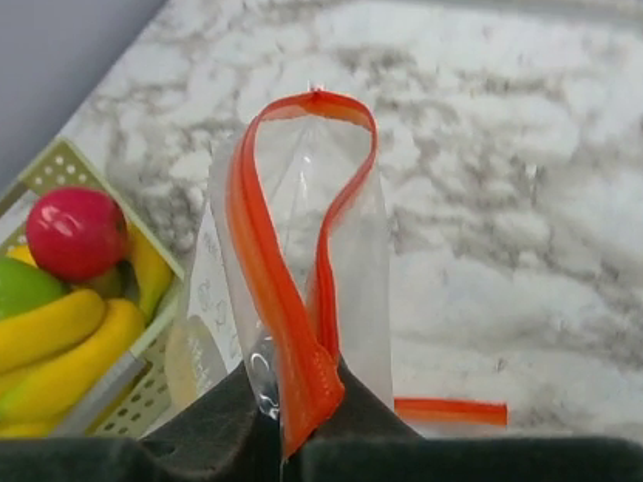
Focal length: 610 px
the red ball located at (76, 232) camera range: 18.8 in.
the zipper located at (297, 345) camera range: 4.3 in.
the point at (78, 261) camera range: 19.0 in.
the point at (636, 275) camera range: 14.9 in.
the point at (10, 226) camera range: 26.8 in.
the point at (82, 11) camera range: 30.9 in.
